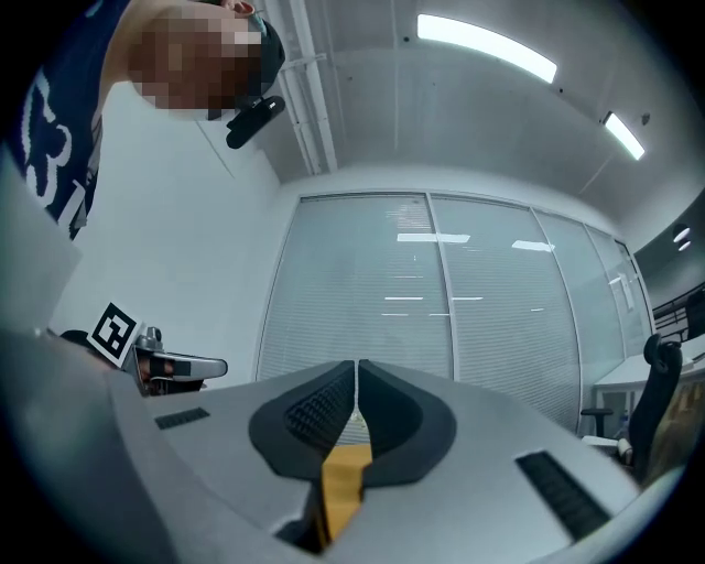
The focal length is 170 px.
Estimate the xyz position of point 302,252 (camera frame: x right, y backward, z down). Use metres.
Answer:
(-0.361, -1.096, -0.181)

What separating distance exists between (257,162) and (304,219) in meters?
0.65

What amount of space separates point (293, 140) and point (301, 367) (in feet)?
6.93

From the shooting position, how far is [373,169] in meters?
1.38

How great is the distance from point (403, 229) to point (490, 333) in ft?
2.74

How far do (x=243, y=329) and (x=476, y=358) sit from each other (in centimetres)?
134.0

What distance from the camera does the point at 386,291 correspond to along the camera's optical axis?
3.059 feet

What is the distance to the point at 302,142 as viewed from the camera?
1144 mm

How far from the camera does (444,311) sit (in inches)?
33.48

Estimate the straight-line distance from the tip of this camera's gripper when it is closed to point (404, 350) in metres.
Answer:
0.80

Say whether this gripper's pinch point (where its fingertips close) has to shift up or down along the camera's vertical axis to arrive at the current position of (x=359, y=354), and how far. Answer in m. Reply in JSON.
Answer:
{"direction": "down", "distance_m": 0.332}

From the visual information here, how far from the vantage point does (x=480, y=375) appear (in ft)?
2.22

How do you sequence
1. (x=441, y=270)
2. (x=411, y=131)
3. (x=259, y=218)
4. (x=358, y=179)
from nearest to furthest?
1. (x=441, y=270)
2. (x=259, y=218)
3. (x=358, y=179)
4. (x=411, y=131)

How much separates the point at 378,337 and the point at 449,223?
3.050 ft

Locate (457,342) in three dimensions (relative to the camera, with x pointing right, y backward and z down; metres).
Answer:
(0.535, -0.763, 0.328)

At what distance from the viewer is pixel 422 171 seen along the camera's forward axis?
1.32 m

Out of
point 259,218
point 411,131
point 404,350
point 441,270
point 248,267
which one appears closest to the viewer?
point 404,350

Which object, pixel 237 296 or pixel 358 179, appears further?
pixel 358 179

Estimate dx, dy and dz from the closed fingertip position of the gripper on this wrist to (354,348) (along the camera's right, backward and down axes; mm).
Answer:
(0, -721, 307)

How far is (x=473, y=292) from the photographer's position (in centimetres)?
85.8

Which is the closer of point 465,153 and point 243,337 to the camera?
point 243,337

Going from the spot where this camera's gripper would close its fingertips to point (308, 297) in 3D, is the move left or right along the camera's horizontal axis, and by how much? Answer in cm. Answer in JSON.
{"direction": "left", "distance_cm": 26.9}

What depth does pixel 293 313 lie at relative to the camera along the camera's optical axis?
934 mm

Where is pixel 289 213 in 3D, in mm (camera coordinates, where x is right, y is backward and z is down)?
(-538, -1249, -539)

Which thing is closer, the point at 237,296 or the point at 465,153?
the point at 237,296

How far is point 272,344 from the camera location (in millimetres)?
872

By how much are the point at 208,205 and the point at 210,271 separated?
1.274 ft
